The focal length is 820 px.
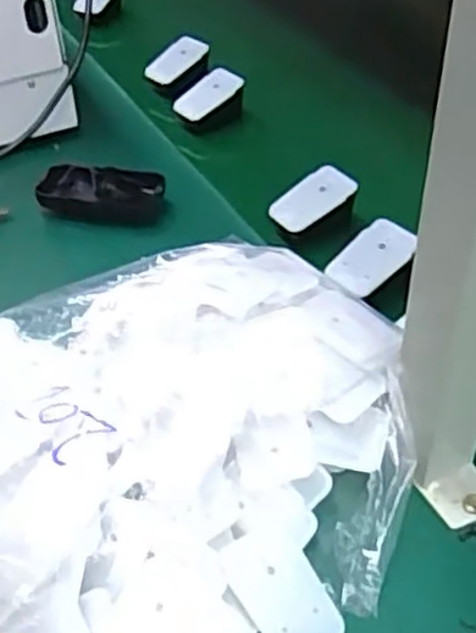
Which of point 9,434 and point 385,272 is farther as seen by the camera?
point 385,272

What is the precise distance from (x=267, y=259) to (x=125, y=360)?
0.13 meters

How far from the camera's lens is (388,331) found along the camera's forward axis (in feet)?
1.75

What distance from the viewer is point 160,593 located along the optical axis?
43.5 cm

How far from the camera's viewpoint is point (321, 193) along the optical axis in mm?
694

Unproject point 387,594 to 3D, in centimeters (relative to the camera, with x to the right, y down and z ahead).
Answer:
(7.9, 14.8, 44.8)

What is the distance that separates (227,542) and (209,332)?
5.20 inches

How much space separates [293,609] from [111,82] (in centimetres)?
66.4

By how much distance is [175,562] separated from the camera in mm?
446

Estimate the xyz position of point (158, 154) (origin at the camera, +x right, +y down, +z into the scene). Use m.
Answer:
(-0.075, -0.151, 0.764)

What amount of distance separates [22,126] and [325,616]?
562mm

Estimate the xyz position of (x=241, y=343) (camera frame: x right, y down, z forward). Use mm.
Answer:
(2, 17, 517)

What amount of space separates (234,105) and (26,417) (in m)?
0.48

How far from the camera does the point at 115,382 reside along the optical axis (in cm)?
50.4

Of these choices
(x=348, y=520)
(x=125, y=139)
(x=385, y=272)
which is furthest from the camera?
(x=125, y=139)

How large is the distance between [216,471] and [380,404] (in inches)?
4.28

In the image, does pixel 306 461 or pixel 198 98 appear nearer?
pixel 306 461

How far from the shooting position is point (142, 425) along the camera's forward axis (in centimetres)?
47.8

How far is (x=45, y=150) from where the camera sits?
0.80 meters

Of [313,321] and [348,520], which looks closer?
[348,520]

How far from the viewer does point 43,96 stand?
0.79 m

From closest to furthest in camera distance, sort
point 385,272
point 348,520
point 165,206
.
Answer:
point 348,520
point 385,272
point 165,206

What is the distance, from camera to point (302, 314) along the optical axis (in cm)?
53.5
